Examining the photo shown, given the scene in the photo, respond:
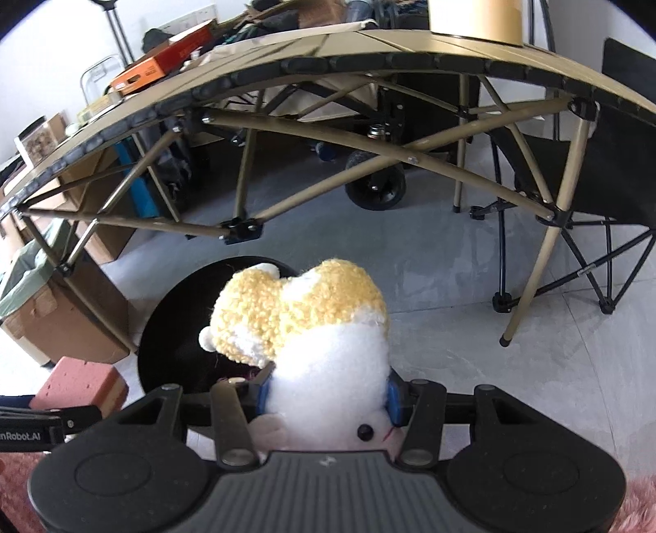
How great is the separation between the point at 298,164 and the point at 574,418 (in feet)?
3.834

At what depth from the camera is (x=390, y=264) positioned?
704 millimetres

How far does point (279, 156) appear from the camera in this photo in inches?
46.19

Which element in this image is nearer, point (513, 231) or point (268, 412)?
point (268, 412)

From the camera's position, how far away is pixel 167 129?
0.667 m

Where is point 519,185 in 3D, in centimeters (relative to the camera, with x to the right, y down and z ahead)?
(50.7, -29.6, 66.2)

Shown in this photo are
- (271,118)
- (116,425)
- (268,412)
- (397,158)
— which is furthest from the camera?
(397,158)

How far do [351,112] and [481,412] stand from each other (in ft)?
2.562

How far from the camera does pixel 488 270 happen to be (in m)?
0.648

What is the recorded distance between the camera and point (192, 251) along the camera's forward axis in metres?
0.866

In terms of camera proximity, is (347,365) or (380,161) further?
(380,161)

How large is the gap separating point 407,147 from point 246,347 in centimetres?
23.5

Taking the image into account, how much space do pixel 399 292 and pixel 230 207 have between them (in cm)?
65.8

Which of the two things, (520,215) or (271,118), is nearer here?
(271,118)

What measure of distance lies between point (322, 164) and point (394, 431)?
1.114m

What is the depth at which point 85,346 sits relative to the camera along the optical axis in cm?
56.0

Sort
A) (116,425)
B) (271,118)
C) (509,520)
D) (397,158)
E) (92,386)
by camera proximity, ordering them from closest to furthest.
1. (509,520)
2. (116,425)
3. (92,386)
4. (271,118)
5. (397,158)

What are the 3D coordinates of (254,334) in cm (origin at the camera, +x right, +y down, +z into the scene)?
(-3.5, 1.8, 14.0)

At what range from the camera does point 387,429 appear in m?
0.095

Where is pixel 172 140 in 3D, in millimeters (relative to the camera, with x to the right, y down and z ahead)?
(-165, -162, 259)

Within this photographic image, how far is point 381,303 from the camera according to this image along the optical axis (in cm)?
13.6

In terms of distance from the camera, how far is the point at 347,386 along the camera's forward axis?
0.103 m

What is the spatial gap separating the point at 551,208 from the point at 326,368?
362 mm
